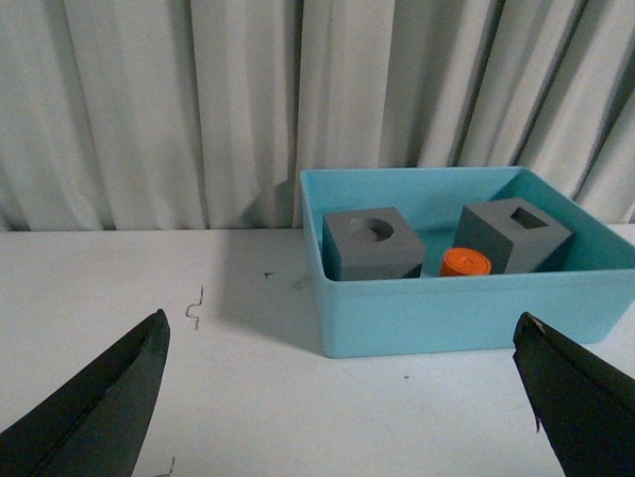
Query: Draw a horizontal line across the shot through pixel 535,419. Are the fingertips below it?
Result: No.
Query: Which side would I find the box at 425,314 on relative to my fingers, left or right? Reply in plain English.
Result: Pretty sure it's right.
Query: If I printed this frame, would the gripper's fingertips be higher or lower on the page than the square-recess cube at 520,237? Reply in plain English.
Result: In the frame, the gripper's fingertips appear lower than the square-recess cube at 520,237.
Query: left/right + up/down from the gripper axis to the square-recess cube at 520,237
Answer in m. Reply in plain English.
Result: The gripper should go 0.237 m right and 0.169 m down.
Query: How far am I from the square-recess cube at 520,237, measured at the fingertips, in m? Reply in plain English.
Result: 0.426 m.
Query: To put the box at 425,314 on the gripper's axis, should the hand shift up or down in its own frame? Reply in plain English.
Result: To aim directly at the box at 425,314, the end effector must shift, in its own frame, down.
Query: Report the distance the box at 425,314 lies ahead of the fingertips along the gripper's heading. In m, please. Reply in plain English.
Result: Roughly 0.223 m ahead of the tips.
